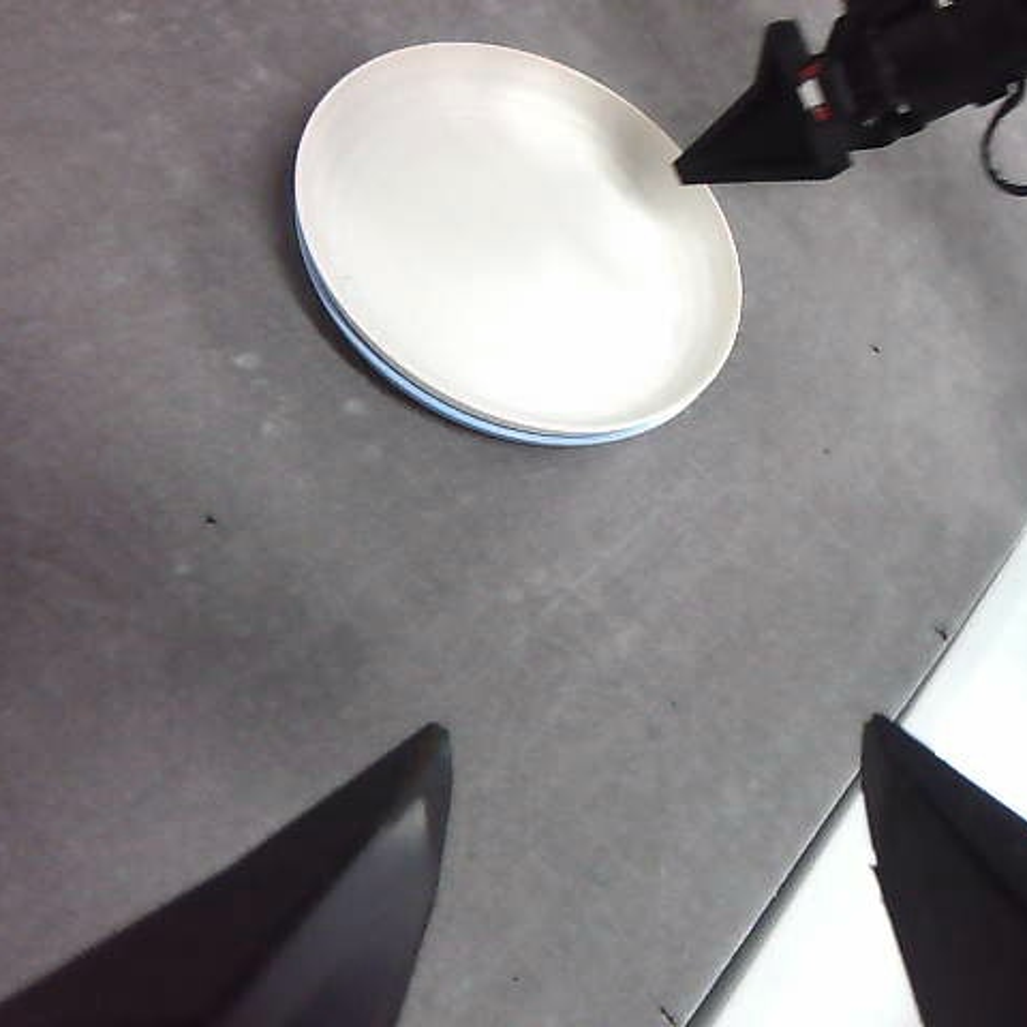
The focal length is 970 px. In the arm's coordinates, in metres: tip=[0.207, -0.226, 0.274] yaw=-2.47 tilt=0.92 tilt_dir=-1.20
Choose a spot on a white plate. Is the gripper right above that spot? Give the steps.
White plate: at (516, 236)
Spot straight below the gripper: (405, 941)
Error right in the picture ≈ 0.013 m
Error up in the picture ≈ 0.304 m
Picture right, in the arm's axes = (cos(yaw), sin(yaw)) = (cos(-2.47), sin(-2.47)) = (-0.783, -0.622)
Picture up, in the arm's axes = (-sin(yaw), cos(yaw)) = (0.622, -0.783)
Move = error right * picture right + error up * picture up = 0.013 * (-0.783, -0.622) + 0.304 * (0.622, -0.783) = (0.179, -0.246) m
Target = tip + move = (0.207, -0.226) + (0.179, -0.246) = (0.386, -0.472) m
Distance to move = sqrt(0.179^2 + (-0.246)^2) = 0.304 m
Lined up (within 0.02 m)? 0.304 >= 0.02, so no
